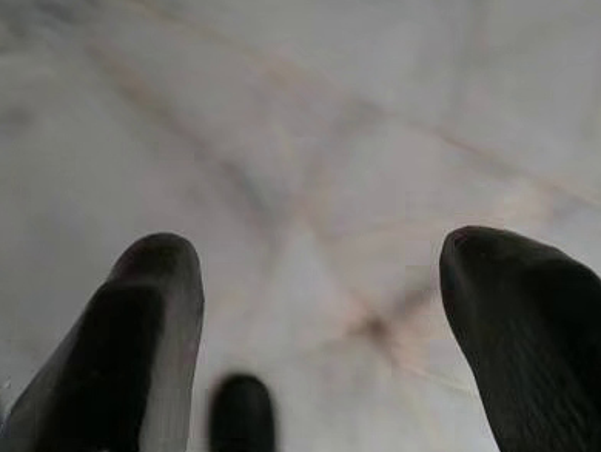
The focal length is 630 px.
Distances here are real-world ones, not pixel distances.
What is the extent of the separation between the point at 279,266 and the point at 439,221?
18.0 centimetres

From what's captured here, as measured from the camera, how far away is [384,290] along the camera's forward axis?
2.188ft

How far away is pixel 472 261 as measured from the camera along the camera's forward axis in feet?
0.30

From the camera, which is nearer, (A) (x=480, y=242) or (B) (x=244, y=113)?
(A) (x=480, y=242)

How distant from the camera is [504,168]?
27.80 inches

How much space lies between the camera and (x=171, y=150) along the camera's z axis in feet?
2.25

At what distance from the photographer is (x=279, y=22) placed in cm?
74.2

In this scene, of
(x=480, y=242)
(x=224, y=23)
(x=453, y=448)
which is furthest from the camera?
(x=224, y=23)

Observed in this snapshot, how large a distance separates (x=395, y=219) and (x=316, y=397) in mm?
204

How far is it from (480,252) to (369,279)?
57.8 centimetres

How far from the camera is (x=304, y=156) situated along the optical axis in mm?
688

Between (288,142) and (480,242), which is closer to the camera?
(480,242)

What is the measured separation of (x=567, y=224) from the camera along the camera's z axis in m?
0.70

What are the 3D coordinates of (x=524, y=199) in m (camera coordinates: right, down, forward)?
(0.244, -0.029, 0.699)

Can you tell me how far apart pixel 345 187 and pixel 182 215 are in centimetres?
18.0

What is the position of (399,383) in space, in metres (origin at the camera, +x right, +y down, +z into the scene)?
(0.101, 0.162, 0.652)

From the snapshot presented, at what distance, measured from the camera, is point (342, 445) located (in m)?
0.64

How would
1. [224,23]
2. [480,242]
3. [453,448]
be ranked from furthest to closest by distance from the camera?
1. [224,23]
2. [453,448]
3. [480,242]

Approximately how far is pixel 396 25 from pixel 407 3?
0.04m

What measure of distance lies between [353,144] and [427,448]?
0.33 meters

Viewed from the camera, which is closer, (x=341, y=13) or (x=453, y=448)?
(x=453, y=448)

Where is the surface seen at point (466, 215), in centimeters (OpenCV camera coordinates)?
(17.7, -1.1, 68.6)

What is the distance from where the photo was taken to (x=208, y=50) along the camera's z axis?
2.395ft
